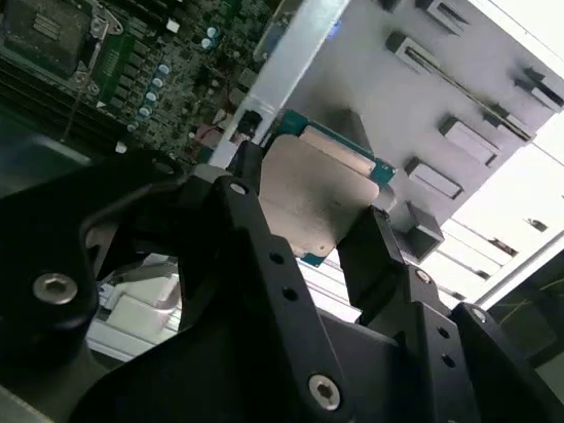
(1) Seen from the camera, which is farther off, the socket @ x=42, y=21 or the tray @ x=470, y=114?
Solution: the tray
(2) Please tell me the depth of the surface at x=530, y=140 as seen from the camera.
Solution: 34.3cm
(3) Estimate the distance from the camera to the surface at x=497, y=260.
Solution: 45.2cm
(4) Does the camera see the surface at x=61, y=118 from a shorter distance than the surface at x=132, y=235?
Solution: no
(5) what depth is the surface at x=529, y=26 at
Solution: 32.2cm
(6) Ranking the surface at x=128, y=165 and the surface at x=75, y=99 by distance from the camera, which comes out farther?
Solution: the surface at x=75, y=99
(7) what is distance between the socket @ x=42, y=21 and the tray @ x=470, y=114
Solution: 35.9cm
